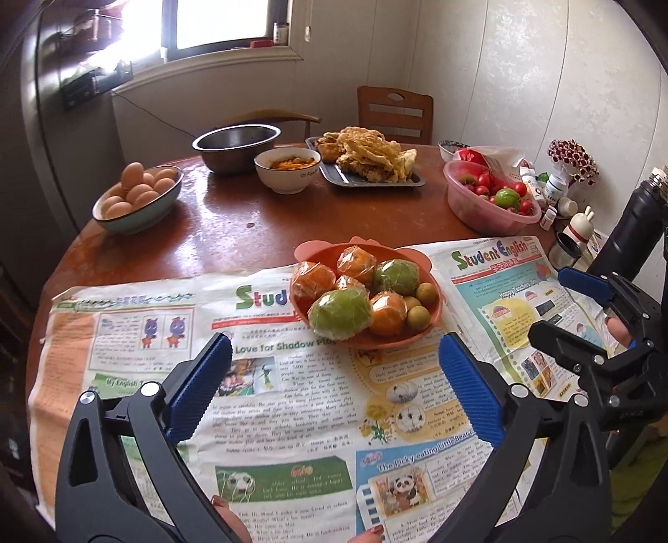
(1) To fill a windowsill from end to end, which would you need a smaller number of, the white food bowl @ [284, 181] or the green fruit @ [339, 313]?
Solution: the white food bowl
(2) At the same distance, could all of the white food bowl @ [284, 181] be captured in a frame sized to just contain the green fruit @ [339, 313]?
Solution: no
